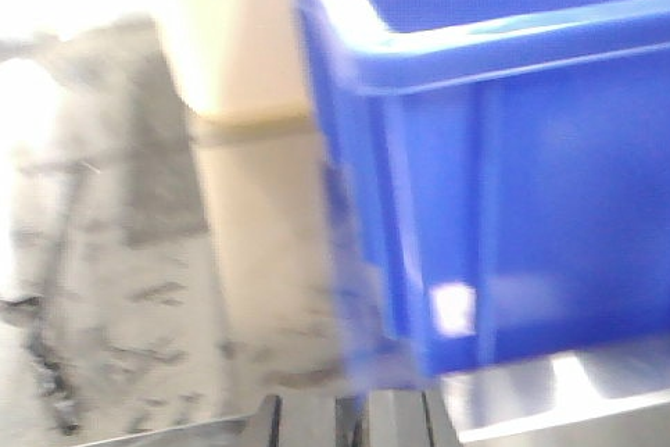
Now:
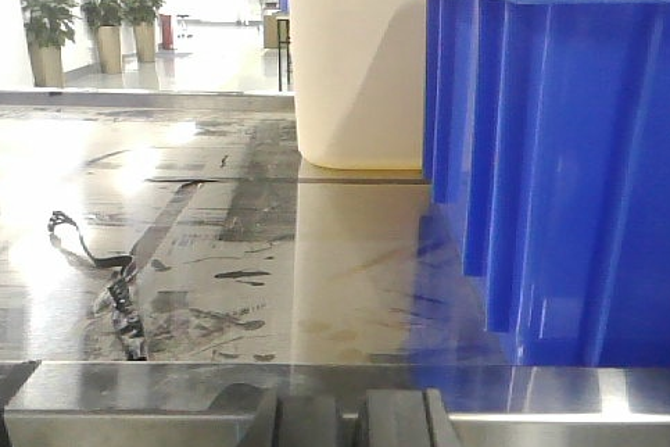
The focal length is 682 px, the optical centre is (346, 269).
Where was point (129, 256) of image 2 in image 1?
[38, 292]
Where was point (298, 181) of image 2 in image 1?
[190, 145]
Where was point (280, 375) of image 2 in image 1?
[207, 438]
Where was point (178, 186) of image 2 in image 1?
[70, 175]
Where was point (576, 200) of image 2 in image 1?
[447, 238]
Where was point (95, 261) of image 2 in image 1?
[4, 303]
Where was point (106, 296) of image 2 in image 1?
[24, 348]
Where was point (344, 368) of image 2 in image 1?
hidden
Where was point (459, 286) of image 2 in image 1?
[364, 268]
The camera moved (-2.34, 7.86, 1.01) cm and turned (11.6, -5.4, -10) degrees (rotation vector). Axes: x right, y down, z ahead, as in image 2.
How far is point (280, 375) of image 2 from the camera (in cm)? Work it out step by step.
Match in image 1: (207, 438)
Lens distortion: small
Corrected for the turn = (207, 438) rotated by (-11.6, 5.4, 10) degrees = (224, 566)
Disparity in y = 566 − 375 = 191 px
Pixels from centre = 566 − 269 = 297 px
Depth = (focal length × move down − pixels from centre × move ahead) / disparity = (682 × 7.86 − 297 × 1.01) / 191 = (5360.52 − 299.97) / 191 = 5060.55 / 191 = 26.5 cm
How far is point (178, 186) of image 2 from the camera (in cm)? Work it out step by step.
Match in image 1: (70, 175)
Lens distortion: small
Corrected for the turn = (70, 175) rotated by (-11.6, 5.4, 10) degrees = (153, 275)
Disparity in y = 275 − 186 = 89 px
Pixels from centre = 275 − 269 = 6 px
Depth = (focal length × move down − pixels from centre × move ahead) / disparity = (682 × 7.86 − 6 × 1.01) / 89 = (5360.52 − 6.06) / 89 = 5354.46 / 89 = 60.2 cm
